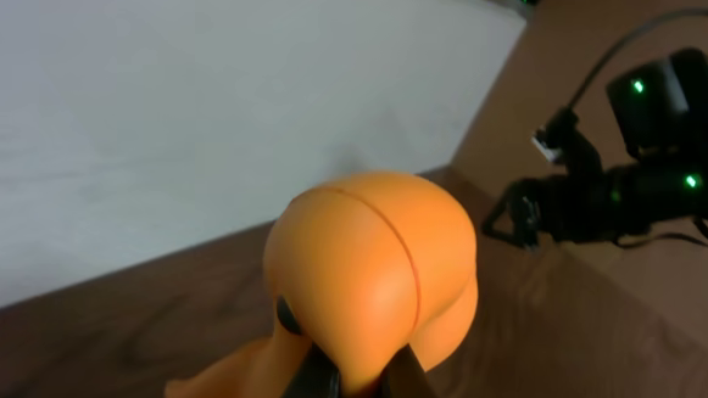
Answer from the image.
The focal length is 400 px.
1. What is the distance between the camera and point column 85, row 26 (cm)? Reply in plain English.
From the lens, point column 85, row 26 is about 27.8 centimetres away.
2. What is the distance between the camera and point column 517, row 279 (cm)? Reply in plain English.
From the lens, point column 517, row 279 is about 70.5 centimetres away.
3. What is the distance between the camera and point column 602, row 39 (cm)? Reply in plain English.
From the lens, point column 602, row 39 is about 72.1 centimetres away.
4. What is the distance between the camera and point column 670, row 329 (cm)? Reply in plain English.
From the lens, point column 670, row 329 is about 74.9 centimetres away.
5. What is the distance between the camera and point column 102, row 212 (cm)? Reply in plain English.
From the lens, point column 102, row 212 is about 37.8 centimetres away.
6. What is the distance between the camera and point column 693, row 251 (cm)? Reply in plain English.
From the lens, point column 693, row 251 is about 72.2 centimetres away.
